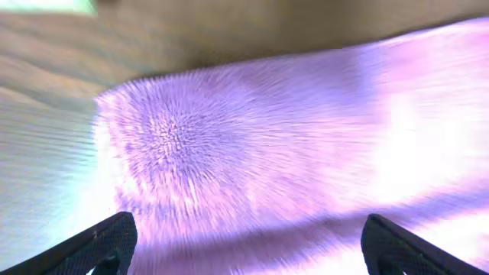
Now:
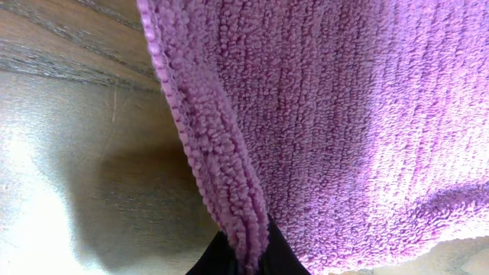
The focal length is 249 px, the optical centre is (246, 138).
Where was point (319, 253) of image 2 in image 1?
out of view
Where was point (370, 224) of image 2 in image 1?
out of view
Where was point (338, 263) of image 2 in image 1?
out of view
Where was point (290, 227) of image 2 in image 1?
out of view
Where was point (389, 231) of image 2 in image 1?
out of view
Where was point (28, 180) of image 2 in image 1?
out of view
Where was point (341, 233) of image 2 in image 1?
out of view
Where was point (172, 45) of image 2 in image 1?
out of view
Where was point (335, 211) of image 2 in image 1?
out of view
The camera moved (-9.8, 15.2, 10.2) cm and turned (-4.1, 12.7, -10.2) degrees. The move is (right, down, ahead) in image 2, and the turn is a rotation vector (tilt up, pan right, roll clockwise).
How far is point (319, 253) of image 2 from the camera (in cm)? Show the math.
Same point in image 1: out of view, so can't triangulate
Depth: about 11.5 cm
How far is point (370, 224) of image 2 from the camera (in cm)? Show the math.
Same point in image 1: out of view, so can't triangulate
Depth: about 12.1 cm
